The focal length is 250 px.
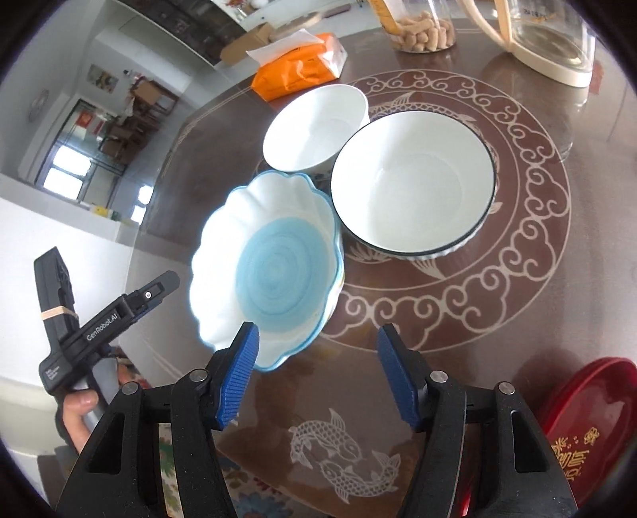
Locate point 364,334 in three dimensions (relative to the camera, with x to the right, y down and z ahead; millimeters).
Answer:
(39, 57, 190)

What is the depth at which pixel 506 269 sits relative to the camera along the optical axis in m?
0.143

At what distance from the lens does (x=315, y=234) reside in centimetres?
22.3

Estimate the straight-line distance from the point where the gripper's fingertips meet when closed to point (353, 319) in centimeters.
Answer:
7.6

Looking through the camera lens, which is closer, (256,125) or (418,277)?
(418,277)

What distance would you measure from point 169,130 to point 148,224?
3.248m

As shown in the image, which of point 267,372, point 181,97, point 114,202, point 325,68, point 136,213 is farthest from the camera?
point 114,202

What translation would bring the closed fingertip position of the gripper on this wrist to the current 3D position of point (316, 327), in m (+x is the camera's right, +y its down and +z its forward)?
(0.000, 0.004, 0.025)

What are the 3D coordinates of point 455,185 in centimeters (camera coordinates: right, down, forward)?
(10.0, -5.6, 14.9)

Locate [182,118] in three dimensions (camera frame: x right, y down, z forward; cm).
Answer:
(-171.8, -188.4, 244.7)

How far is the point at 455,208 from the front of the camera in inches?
5.90

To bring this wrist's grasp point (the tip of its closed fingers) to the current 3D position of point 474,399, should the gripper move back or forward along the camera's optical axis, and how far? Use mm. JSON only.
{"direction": "back", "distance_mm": 67}

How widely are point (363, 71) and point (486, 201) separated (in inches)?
11.28

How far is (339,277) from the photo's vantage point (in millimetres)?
155

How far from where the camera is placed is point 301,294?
219mm

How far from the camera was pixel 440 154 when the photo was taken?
5.95 inches

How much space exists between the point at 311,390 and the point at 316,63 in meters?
0.404

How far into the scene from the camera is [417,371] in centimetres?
7.7

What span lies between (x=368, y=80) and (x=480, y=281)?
285mm

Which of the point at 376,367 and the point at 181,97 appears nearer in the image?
the point at 376,367

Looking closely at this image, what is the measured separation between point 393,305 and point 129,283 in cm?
63.8

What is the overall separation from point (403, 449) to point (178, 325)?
341 millimetres

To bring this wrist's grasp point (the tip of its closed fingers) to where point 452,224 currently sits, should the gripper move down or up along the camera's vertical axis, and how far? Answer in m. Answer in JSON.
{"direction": "up", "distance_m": 0.063}

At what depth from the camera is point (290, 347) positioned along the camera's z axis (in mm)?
171

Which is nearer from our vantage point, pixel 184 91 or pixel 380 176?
pixel 380 176

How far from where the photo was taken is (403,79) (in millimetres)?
230

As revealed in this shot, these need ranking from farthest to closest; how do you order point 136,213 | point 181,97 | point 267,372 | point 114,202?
point 114,202
point 181,97
point 136,213
point 267,372
